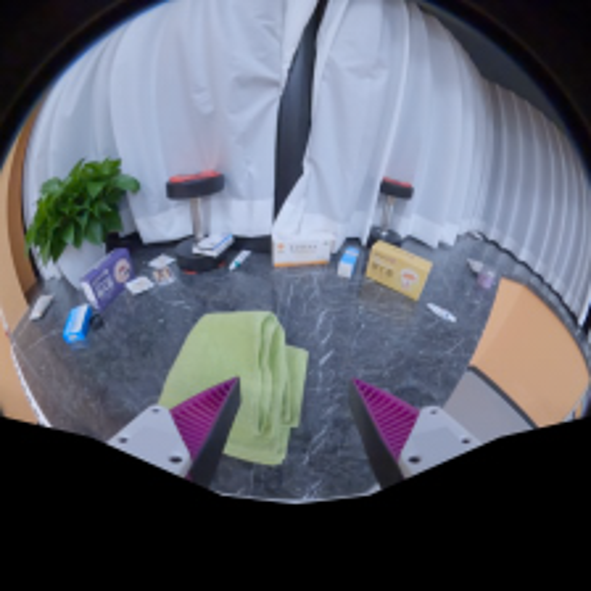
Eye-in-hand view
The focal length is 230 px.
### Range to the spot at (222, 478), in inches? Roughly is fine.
The depth is 9 in.

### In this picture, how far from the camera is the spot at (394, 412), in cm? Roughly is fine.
Close to 10 cm.

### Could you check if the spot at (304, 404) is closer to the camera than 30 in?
yep

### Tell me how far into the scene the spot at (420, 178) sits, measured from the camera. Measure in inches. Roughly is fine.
Looks like 29 in.

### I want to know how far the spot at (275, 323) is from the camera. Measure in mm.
I'd say 328 mm.

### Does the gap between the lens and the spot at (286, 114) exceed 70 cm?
nope

